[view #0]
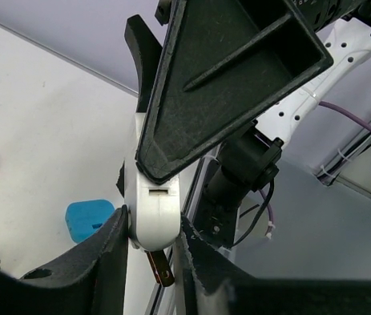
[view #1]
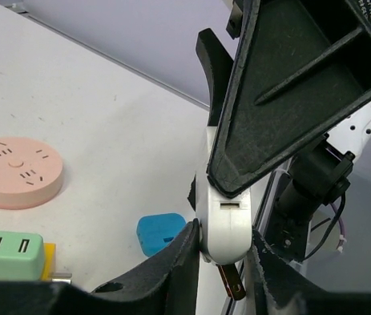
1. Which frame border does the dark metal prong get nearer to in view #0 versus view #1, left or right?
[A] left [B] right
A
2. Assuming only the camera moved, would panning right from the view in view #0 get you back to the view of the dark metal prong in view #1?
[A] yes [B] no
B
